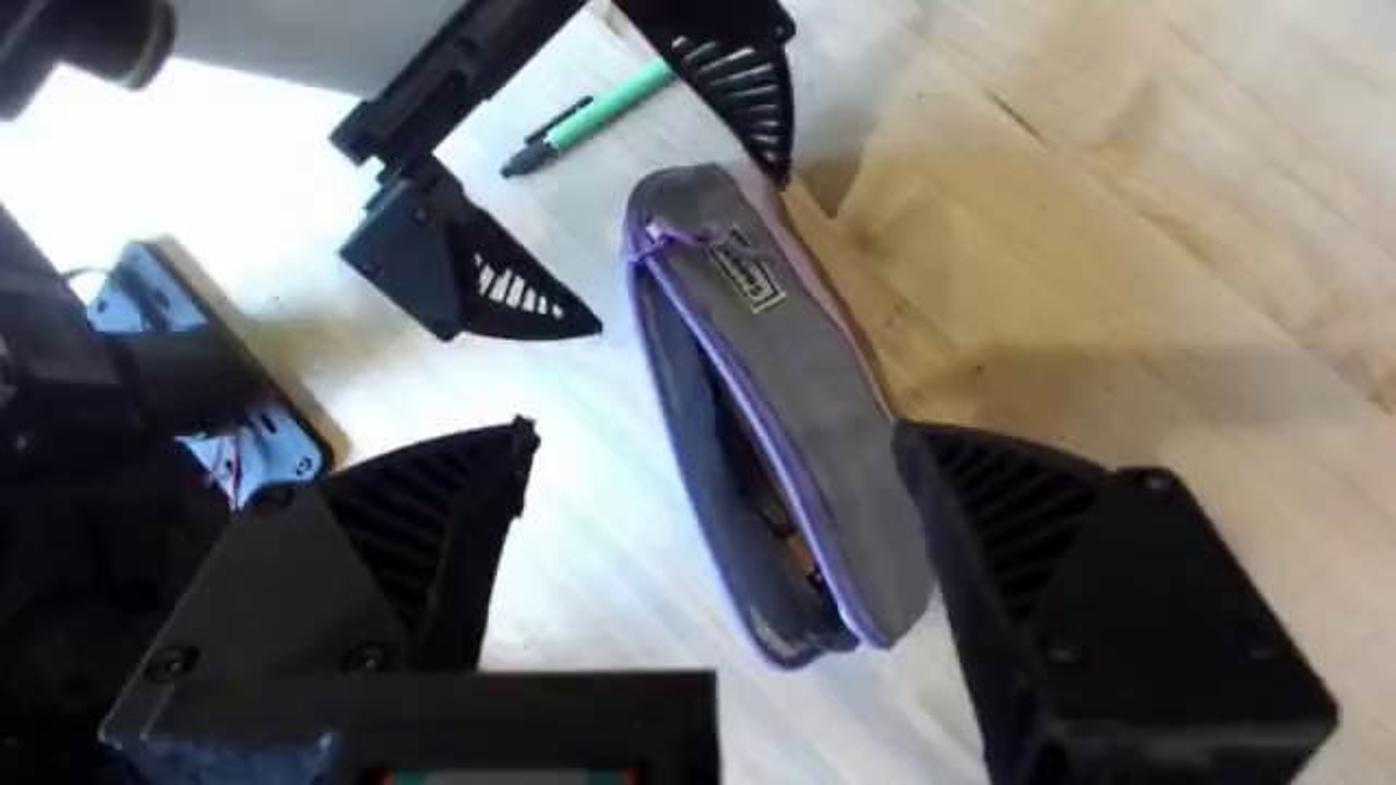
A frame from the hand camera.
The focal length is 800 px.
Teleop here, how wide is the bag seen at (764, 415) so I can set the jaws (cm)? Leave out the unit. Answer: 8.8
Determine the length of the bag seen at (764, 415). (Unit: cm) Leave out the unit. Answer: 22.0
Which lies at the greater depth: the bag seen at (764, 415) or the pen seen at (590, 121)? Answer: pen
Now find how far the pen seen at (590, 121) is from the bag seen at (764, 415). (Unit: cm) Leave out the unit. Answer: 20.2
